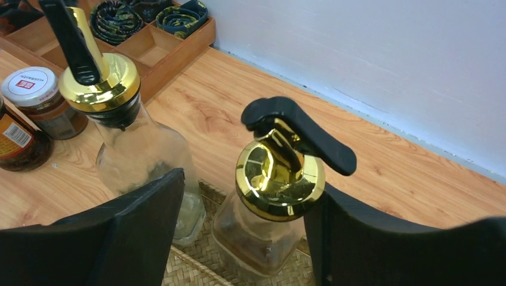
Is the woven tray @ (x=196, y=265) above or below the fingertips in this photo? below
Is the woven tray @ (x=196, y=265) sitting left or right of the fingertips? left
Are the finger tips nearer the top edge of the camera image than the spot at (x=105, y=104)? nope
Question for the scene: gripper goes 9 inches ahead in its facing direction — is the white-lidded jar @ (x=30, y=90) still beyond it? nope
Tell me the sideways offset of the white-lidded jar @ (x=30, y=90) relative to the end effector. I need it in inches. left: 10.7
